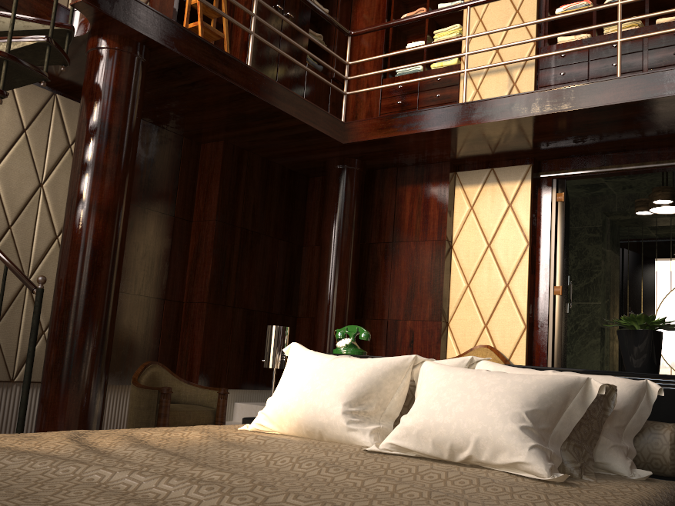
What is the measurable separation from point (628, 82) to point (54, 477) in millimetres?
3694

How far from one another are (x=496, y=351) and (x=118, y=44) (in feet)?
10.0

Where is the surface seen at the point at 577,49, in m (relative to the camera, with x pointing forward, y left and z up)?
(4.13, -1.46, 1.23)

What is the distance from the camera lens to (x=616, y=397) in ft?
6.19

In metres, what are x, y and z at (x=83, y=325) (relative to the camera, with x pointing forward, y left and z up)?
(3.31, 1.23, -0.35)

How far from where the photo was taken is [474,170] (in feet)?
16.9

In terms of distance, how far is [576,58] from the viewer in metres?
4.92

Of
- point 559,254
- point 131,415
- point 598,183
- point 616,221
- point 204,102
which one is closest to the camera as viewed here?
point 131,415

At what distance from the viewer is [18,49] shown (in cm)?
319

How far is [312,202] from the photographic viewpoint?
5886 mm

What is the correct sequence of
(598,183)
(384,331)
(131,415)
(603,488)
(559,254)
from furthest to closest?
(598,183) → (384,331) → (559,254) → (131,415) → (603,488)

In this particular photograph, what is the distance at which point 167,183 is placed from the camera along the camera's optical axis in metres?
4.95

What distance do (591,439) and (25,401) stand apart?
2.60 m

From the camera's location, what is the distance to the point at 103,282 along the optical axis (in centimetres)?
338

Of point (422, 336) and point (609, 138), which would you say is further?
point (422, 336)

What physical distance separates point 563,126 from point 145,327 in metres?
3.09

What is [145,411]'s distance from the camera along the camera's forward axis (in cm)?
383

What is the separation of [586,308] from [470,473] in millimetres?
4834

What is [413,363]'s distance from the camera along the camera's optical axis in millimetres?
2069

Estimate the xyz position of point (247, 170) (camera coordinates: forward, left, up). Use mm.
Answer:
(5303, 698, 641)

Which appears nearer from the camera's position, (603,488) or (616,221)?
(603,488)

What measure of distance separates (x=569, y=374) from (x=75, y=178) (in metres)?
2.54
